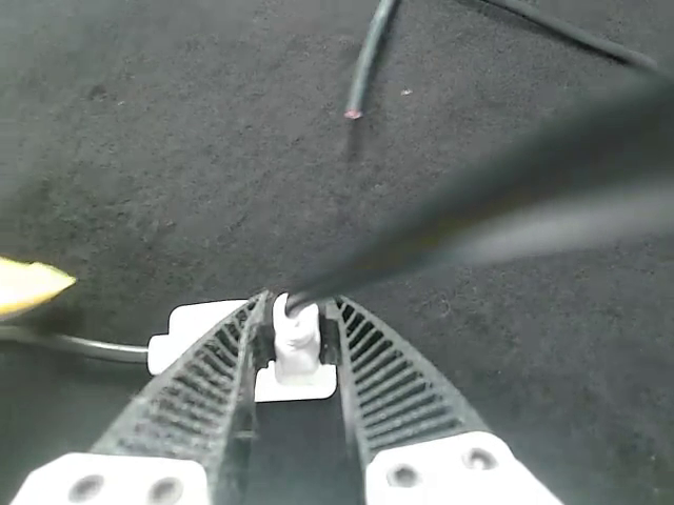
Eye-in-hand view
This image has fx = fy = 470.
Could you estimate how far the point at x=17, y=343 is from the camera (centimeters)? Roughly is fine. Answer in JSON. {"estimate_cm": 16}
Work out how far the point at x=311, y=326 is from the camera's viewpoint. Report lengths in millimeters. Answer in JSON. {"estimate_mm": 123}
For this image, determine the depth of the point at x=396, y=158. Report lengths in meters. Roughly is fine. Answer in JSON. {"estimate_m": 0.19}
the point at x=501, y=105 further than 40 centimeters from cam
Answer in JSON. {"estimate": false}
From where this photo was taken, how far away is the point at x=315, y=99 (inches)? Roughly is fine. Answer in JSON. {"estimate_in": 8}
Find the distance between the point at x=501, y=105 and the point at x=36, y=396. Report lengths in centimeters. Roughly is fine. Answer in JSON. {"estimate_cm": 20}
